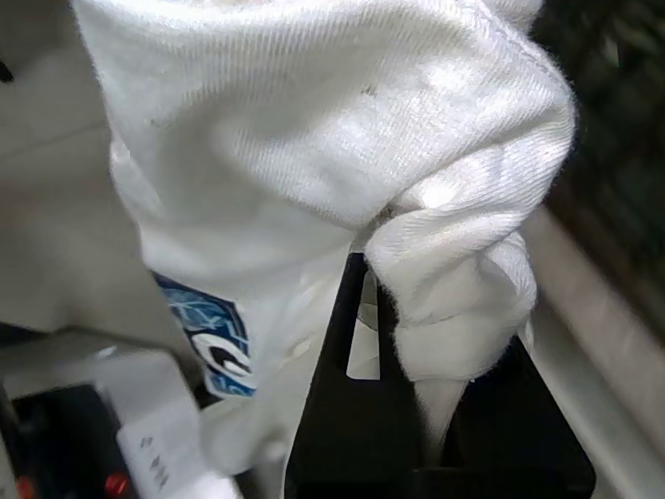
The camera is separated from pixel (125, 227) by 116.5 cm.
The camera is separated from pixel (166, 434) by 73.9 cm.
The camera is separated from pixel (172, 418) by 74.8 cm.
The camera is separated from pixel (104, 390) by 76.0 cm.
The camera is separated from pixel (180, 430) by 74.3 cm.
The camera is separated from pixel (144, 358) by 77.5 cm.
Pixel (44, 371) is at a depth of 77.7 cm.
Pixel (144, 358) lies at a distance from pixel (104, 390) of about 6.9 cm.
